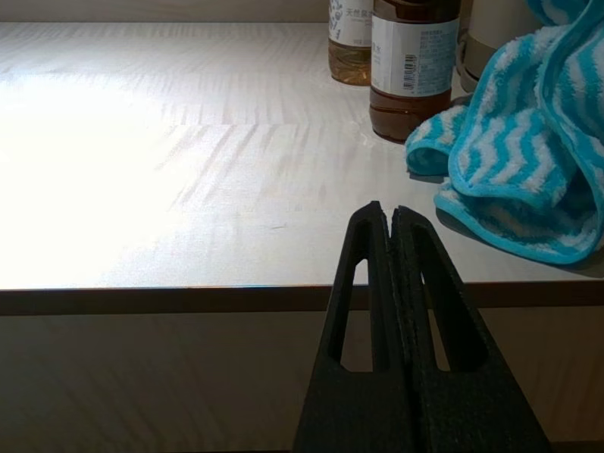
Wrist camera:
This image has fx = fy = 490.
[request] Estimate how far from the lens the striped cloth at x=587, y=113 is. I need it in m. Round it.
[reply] 0.25 m
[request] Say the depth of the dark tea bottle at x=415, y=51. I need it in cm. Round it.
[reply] 34 cm
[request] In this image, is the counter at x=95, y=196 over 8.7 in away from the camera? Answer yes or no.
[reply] yes
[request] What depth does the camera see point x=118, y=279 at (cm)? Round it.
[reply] 28 cm
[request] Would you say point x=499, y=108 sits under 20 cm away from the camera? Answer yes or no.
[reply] no
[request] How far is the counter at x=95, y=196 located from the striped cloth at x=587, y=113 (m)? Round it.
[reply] 0.31 m
